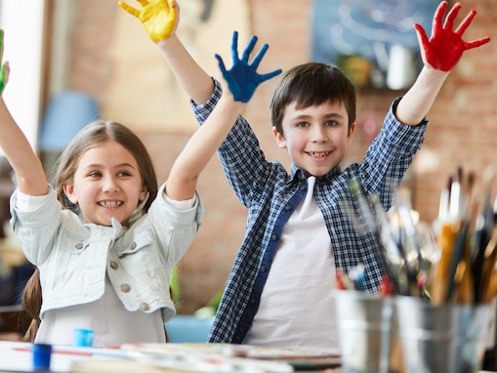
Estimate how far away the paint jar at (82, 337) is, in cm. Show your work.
Endpoints: (73, 337), (94, 337)
Actual span ≈ 3.2 cm
Span in the image = 94 - 73 = 21 px
Focal length ≈ 1420 px
Depth = focal length * actual span / span in the image = 1420 * 3.2 / 21 = 216.4 cm
